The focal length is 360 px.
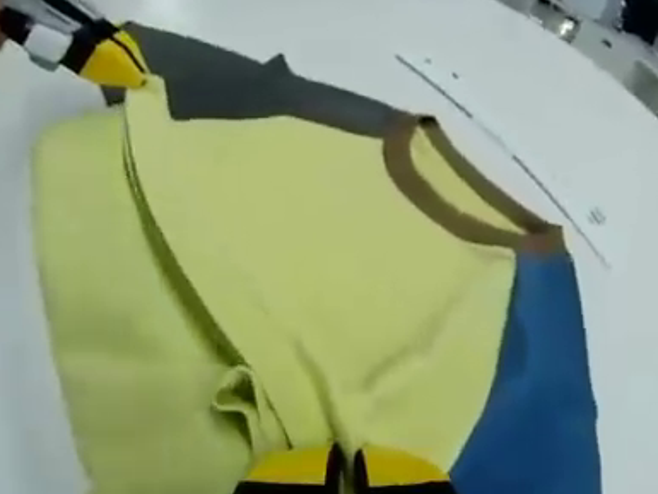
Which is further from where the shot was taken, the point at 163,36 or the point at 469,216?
the point at 163,36

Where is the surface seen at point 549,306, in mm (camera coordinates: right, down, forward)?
(118, 29, 167)

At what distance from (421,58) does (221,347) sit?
1.151 feet

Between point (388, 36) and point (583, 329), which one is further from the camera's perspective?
point (388, 36)

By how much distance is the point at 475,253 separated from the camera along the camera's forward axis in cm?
18.5

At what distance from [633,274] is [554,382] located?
0.139 m

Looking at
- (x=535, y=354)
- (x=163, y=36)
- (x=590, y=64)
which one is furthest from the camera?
(x=590, y=64)

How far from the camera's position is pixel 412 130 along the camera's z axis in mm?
248

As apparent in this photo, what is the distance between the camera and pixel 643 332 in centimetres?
17.0

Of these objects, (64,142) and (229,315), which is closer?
(229,315)

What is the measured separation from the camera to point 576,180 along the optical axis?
0.835 feet

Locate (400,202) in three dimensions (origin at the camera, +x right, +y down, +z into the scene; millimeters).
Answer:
(40, -26, 203)

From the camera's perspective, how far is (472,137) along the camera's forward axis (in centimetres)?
26.2

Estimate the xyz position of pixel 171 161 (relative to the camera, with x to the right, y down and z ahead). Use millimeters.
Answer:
(-95, -53, 201)

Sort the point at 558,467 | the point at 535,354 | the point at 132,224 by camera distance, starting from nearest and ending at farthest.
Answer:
the point at 558,467
the point at 535,354
the point at 132,224

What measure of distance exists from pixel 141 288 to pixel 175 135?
0.374 ft

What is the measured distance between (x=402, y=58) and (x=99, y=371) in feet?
1.214

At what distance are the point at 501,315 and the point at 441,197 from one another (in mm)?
81

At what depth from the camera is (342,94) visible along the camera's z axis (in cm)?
27.3

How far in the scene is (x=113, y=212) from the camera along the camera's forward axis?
176 mm

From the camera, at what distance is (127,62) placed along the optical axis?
0.206 m

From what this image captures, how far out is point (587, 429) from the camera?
0.419ft

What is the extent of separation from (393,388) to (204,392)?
7.3 cm
